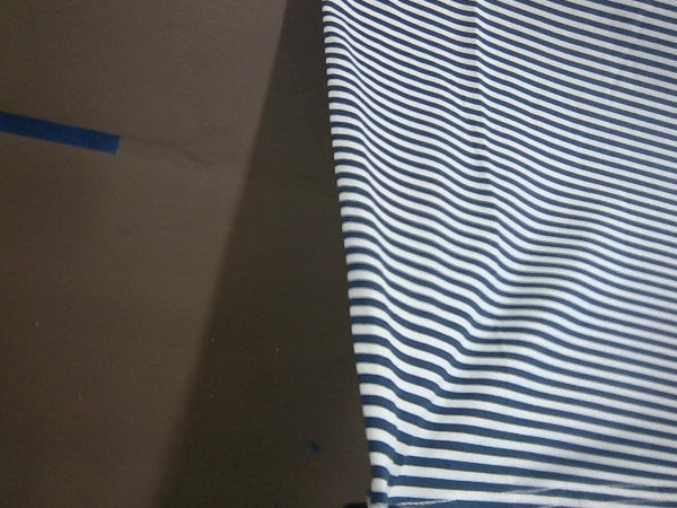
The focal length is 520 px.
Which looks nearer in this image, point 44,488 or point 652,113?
point 44,488

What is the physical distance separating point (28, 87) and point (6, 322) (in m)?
0.119

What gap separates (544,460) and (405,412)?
0.070 m

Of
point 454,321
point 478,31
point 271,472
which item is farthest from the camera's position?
point 478,31

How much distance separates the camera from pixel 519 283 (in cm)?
25.9

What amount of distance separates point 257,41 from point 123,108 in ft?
0.257

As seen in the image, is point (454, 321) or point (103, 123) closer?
point (454, 321)

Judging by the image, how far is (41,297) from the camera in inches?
10.25

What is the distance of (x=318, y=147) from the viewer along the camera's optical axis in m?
0.280

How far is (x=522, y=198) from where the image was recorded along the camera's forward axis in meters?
0.277

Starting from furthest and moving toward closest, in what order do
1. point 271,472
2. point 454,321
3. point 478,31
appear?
point 478,31, point 271,472, point 454,321

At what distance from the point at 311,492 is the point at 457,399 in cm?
10.5

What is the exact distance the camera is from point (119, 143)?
271 mm

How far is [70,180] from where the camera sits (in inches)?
10.50

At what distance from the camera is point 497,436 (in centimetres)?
21.5

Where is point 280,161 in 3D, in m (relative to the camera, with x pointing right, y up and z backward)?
(-0.031, 0.049, -0.279)

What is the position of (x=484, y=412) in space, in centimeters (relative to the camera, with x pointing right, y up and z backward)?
(6.1, -6.6, -21.8)

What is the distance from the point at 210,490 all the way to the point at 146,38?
0.234 m

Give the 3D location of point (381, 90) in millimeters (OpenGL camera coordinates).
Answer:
(22, 84, -272)

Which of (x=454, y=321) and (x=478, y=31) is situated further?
(x=478, y=31)

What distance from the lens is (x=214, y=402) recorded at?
269 mm

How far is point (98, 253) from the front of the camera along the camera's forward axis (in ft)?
0.873

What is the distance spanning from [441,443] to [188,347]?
0.136 metres
